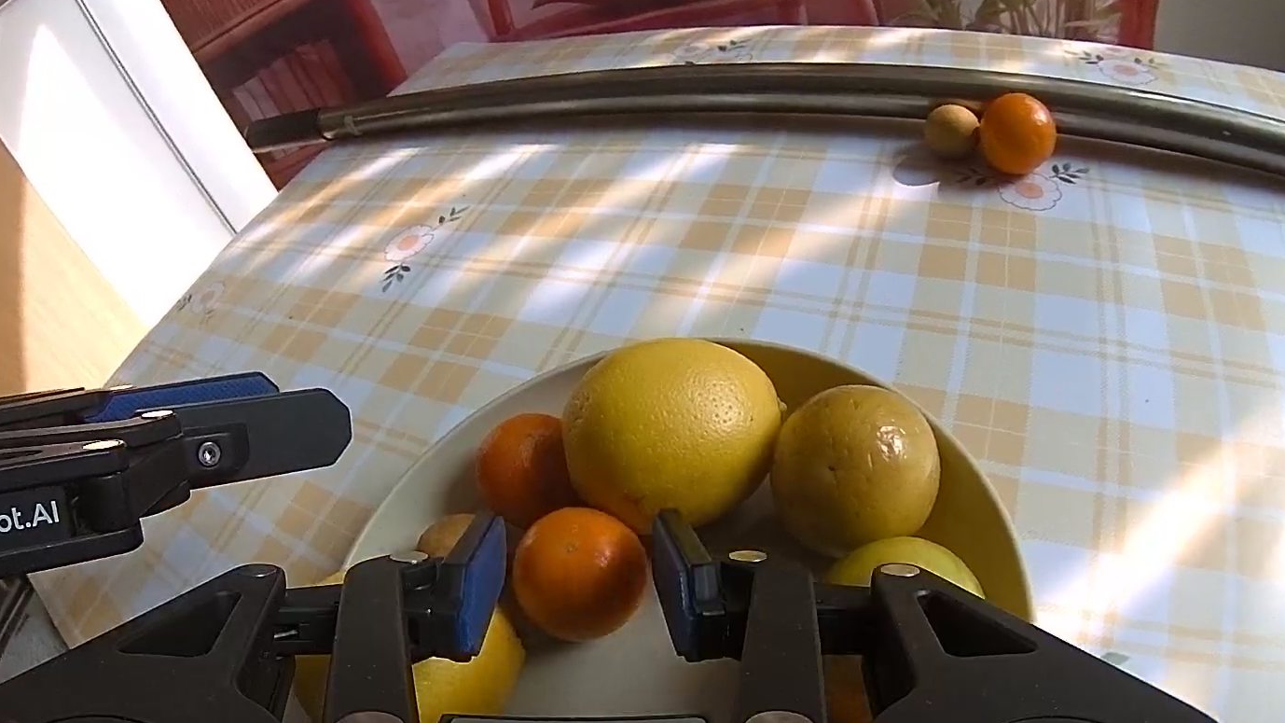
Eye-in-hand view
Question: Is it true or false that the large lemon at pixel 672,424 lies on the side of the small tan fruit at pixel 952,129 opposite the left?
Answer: false

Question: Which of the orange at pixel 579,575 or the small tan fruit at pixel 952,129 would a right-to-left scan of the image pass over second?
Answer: the orange

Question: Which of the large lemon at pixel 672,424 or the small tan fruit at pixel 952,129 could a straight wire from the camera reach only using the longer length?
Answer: the small tan fruit

